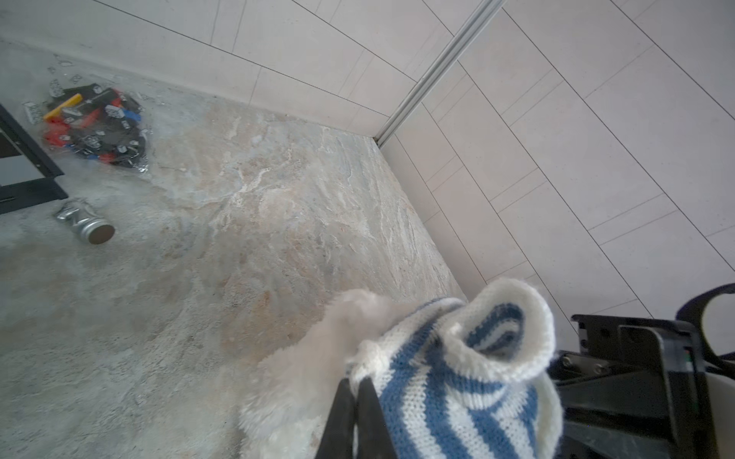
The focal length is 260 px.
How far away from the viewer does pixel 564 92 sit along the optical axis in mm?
586

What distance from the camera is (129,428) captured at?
8.99 inches

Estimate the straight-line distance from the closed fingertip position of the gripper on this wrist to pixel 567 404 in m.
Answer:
0.13

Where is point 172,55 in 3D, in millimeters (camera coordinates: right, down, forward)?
(-311, -301, 437)

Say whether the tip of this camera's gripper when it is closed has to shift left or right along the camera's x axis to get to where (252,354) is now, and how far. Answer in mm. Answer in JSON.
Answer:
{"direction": "left", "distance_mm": 126}

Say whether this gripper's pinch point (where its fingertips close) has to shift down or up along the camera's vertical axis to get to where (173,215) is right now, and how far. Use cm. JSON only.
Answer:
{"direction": "up", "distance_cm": 8.7}

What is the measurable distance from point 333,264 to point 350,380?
388 millimetres

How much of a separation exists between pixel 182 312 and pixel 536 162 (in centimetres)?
77.7

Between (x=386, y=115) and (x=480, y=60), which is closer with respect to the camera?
(x=480, y=60)

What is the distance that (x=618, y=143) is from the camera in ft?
1.78

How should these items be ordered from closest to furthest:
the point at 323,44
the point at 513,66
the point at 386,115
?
the point at 323,44
the point at 513,66
the point at 386,115

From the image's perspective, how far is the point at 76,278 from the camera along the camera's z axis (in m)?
0.26

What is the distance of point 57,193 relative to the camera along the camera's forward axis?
0.901 feet

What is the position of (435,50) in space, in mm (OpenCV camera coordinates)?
(223, -501, 709)

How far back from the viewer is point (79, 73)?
358mm

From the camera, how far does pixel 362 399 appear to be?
3.14 inches

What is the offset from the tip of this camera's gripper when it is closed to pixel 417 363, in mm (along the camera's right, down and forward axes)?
(27, -5, 11)

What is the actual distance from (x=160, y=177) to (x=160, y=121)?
4.20 inches

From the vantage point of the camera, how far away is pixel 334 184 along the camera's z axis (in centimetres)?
59.8

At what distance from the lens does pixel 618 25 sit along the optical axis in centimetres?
52.4

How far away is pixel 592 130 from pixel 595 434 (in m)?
0.67

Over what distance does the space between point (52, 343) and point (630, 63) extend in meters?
0.97

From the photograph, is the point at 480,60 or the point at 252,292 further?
the point at 480,60

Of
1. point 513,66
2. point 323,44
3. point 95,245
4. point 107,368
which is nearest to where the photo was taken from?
point 107,368

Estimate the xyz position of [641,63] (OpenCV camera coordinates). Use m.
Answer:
(0.569, -0.336, 0.511)

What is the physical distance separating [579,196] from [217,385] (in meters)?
0.78

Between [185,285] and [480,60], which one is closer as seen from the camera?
[185,285]
